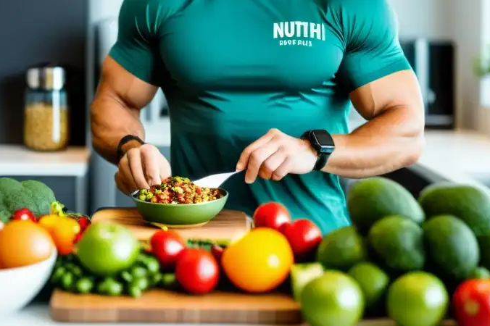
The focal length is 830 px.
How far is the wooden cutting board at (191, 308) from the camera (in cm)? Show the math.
Opposite edges: (49, 305), (299, 308)
Actual span ~ 37.7 cm
Span in pixels = sqrt((299 - 49)**2 + (308 - 305)**2) = 250 px
Depth = focal length * actual span / span in pixels = 830 * 37.7 / 250 = 125.2 cm
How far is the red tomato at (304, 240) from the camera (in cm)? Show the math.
Opposite edges: (290, 221), (310, 259)
Actual span ~ 7.0 cm
Span in pixels = sqrt((310 - 290)**2 + (259 - 221)**2) = 43 px
Depth = focal length * actual span / span in pixels = 830 * 7.0 / 43 = 135.1 cm
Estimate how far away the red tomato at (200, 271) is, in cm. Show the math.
Opposite edges: (197, 247), (197, 294)
Actual span ~ 7.3 cm
Span in pixels = 294 - 247 = 47 px
Depth = focal length * actual span / span in pixels = 830 * 7.3 / 47 = 128.9 cm
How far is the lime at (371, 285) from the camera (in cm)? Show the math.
Opposite edges: (359, 262), (383, 313)
Actual span ~ 8.1 cm
Span in pixels = sqrt((383 - 359)**2 + (313 - 262)**2) = 56 px
Depth = focal length * actual span / span in pixels = 830 * 8.1 / 56 = 120.1 cm
